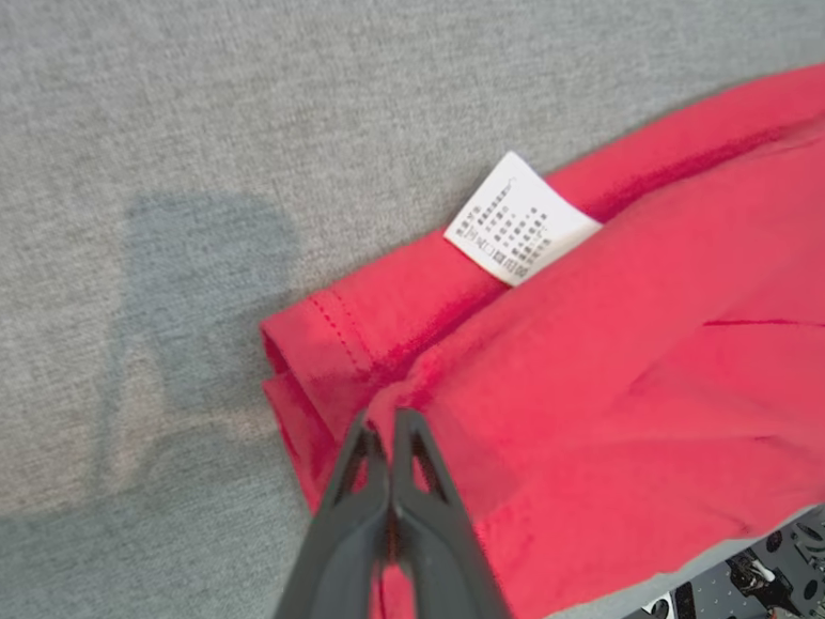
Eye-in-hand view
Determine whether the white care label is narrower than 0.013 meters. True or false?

false

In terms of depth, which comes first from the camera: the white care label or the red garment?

the white care label

